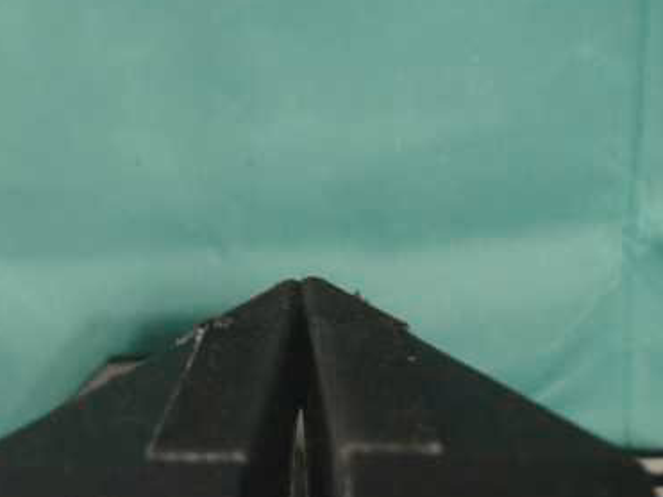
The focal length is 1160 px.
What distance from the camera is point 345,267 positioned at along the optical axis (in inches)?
17.17

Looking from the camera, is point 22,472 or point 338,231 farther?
point 338,231

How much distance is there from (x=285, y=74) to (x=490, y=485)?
333mm

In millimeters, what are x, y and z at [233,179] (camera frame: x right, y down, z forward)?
(-36, -25, 426)

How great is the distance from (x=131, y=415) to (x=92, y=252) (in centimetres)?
34.0

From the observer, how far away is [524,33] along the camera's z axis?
407mm

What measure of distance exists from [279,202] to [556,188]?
0.101 metres

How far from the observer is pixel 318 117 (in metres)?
0.418

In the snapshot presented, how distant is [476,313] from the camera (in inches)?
17.38

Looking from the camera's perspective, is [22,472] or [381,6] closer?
[22,472]

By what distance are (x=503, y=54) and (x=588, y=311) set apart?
0.104 meters

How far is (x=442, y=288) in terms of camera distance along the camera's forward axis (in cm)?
43.8

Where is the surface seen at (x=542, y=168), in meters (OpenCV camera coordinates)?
(0.076, -0.029, 0.423)

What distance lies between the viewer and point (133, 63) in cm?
41.3

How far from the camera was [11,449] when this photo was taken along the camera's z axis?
3.84 inches

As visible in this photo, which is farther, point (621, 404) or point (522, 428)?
point (621, 404)

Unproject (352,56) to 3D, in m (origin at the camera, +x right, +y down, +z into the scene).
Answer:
(0.008, -0.068, 0.410)

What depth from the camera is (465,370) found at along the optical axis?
0.116m

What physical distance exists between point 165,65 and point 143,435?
325 mm

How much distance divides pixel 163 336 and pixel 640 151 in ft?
0.626

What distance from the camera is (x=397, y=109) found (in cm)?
41.6
